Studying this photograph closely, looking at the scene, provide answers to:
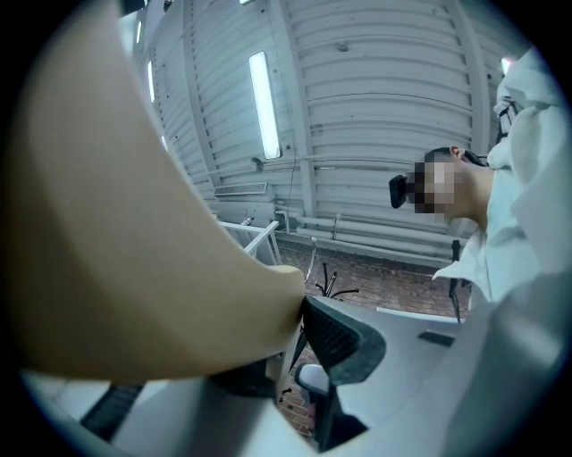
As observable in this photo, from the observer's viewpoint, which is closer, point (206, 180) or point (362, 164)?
point (362, 164)

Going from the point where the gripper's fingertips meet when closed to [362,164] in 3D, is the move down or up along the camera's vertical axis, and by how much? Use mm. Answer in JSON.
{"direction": "up", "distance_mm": 798}

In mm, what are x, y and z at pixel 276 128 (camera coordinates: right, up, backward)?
(-114, 1046, -1178)

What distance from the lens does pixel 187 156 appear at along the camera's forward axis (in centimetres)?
260.6

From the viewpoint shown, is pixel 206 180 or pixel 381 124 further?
pixel 206 180

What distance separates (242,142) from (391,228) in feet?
7.599

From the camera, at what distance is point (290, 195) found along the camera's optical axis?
2005 millimetres

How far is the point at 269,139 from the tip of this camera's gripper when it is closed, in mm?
1554

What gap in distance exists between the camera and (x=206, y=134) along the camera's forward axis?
2.005m

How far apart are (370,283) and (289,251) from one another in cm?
107.0

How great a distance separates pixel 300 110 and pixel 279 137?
1.202 ft

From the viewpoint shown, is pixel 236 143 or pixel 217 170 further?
pixel 217 170

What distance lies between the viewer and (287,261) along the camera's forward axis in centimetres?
167.4

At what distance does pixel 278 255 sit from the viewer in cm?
128.9

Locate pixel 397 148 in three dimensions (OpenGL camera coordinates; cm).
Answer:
(113.6, 85.4, -104.6)

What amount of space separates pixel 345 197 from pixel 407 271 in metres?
1.169

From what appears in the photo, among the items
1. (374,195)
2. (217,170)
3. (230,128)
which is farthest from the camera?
(217,170)

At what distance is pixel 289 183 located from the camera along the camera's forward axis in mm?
1897

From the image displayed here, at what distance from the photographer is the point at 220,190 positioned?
2273 millimetres

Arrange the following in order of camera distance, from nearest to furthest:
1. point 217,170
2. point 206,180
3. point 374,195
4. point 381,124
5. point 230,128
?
point 381,124 < point 374,195 < point 230,128 < point 217,170 < point 206,180

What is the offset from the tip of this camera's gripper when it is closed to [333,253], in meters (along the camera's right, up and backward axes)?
(0.582, -0.237, -1.562)

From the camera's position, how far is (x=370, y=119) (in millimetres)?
1020

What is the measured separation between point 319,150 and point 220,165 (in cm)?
190.5

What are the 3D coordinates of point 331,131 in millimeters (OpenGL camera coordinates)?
(485, 1112, -1278)

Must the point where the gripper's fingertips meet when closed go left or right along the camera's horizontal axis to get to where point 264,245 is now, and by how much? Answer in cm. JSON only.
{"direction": "left", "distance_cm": 21.3}

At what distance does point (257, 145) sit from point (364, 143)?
1.410 m

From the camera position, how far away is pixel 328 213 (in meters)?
1.858
